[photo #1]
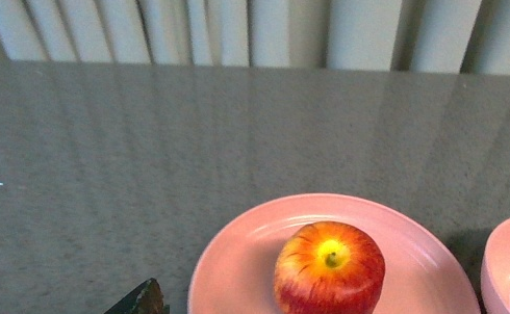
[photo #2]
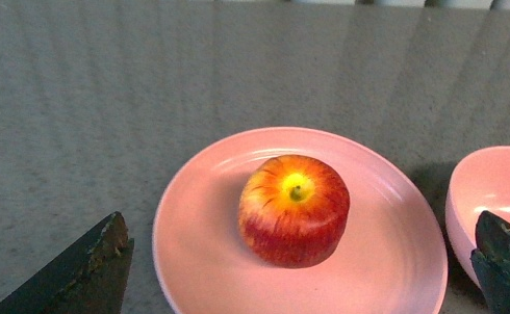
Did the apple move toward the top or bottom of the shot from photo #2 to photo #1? bottom
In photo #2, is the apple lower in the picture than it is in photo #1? no
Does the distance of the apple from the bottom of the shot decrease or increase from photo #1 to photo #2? increase
